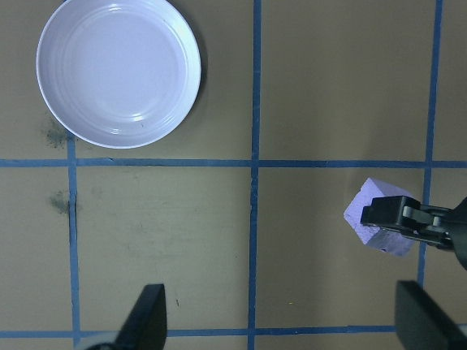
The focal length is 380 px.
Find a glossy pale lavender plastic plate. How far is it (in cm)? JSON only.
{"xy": [118, 62], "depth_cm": 47.9}
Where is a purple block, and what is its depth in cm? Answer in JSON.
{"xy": [386, 240], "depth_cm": 42.6}
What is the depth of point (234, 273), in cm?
51.7
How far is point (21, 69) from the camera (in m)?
0.475
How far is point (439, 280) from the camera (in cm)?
53.5
